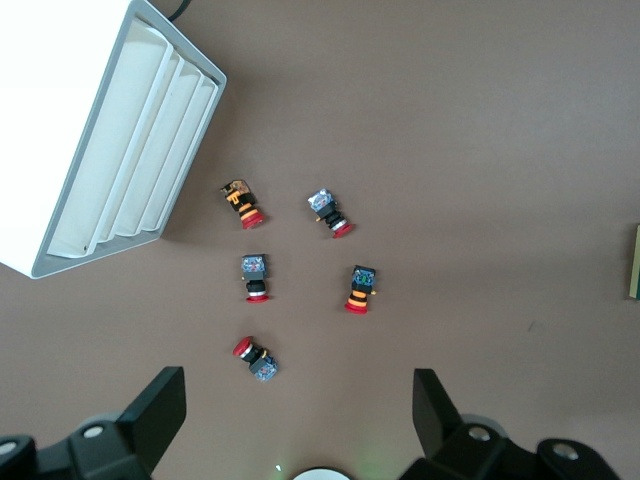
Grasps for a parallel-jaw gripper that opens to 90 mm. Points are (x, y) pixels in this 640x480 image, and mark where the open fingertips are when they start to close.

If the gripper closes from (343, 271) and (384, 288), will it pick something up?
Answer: Yes

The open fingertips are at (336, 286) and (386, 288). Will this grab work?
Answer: Yes

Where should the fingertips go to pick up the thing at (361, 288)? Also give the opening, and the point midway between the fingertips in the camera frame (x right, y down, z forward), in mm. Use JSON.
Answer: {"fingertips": [[345, 284], [378, 292]], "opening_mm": 58, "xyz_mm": [65, 75, 653]}

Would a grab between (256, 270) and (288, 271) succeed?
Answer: No

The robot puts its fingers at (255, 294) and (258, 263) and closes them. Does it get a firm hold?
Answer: No

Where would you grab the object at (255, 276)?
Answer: [[241, 279], [272, 278]]

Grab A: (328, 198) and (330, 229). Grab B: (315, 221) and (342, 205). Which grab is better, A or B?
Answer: B

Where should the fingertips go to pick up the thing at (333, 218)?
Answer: [[316, 222], [343, 203]]

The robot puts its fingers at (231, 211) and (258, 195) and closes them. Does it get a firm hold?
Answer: Yes

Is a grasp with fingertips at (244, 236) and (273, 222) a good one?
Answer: No

